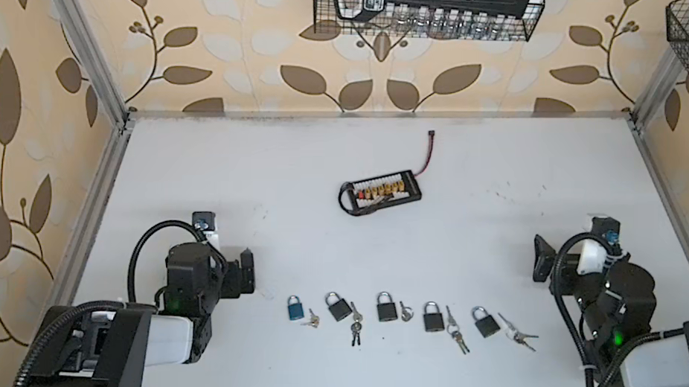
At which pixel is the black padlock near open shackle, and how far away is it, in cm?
(386, 311), 93.5 cm
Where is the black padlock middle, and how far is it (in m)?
(434, 321), 0.921 m
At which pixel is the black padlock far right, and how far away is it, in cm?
(486, 324), 91.9 cm
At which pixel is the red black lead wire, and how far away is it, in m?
(431, 133), 1.194 m
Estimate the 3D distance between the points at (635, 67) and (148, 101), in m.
1.07
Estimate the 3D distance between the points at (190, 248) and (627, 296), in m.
0.58
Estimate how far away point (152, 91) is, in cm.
123.3
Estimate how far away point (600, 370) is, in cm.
70.4
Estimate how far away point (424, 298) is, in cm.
94.0
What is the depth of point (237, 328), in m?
0.99
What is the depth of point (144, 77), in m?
1.20
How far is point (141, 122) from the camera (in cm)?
124.2
